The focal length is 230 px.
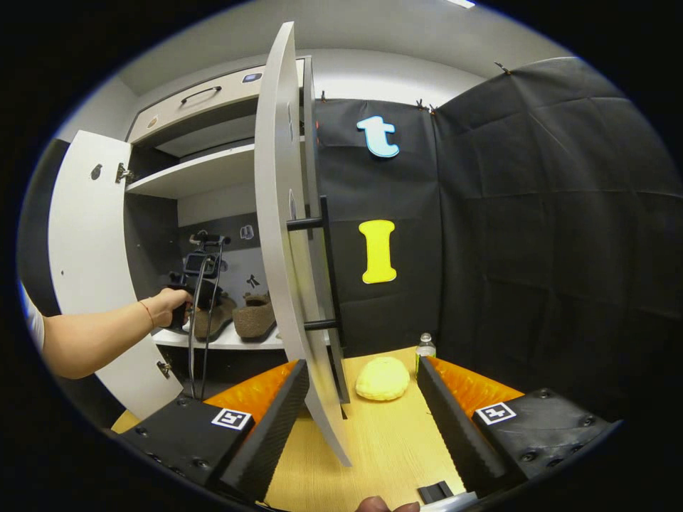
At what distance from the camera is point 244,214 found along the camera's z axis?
2.247ft

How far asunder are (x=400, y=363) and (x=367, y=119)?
49.18 inches

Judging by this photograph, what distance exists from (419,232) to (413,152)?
19.00 inches

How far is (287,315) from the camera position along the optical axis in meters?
0.156

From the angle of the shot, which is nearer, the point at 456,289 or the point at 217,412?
the point at 217,412

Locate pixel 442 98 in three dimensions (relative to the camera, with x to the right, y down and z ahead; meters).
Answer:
(0.619, -1.168, 1.024)

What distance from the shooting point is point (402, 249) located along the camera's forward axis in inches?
42.10

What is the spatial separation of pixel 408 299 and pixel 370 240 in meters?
0.395

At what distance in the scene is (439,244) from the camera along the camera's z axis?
1099 millimetres

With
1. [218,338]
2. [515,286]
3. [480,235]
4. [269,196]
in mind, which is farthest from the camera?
[480,235]

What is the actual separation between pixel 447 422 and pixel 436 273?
1.136 m

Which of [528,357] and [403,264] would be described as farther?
[403,264]

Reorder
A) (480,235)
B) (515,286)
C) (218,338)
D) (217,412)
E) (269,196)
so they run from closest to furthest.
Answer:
(217,412)
(269,196)
(218,338)
(515,286)
(480,235)

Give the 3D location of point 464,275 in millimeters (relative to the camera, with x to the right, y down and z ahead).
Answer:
(585, 104, 967)

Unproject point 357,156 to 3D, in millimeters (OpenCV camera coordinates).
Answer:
(69, -540, 989)

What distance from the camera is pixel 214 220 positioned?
676 mm

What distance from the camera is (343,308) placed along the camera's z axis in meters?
1.013

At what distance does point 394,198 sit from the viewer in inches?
40.92

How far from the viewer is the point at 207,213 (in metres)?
0.671

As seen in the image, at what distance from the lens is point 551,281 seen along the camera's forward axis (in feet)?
1.712

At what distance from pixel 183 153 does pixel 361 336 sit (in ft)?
3.859

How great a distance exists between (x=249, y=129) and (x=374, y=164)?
63.5 centimetres

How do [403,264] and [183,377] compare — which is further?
[403,264]
